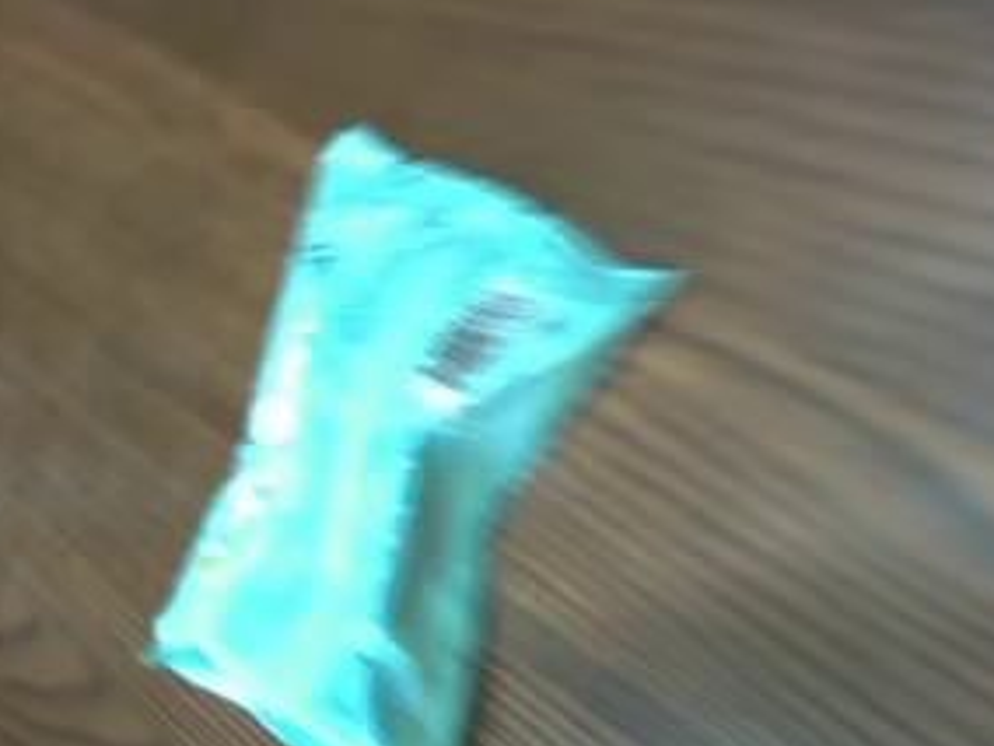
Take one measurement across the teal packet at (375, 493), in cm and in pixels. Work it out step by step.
True size ~ 12.3 cm
Endpoints: (271, 730), (507, 195)
Size in pixels = sqrt((507 - 271)**2 + (730 - 195)**2) = 585 px
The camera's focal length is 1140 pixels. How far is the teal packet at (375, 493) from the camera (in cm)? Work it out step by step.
Distance from the camera = focal length * true size / size in pixels = 1140 * 12.3 / 585 = 24.0 cm
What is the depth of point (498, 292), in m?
0.217
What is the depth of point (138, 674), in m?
0.312
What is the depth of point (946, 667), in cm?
19.5
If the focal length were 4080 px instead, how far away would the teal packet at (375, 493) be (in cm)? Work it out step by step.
Distance from the camera = focal length * true size / size in pixels = 4080 * 12.3 / 585 = 85.8 cm
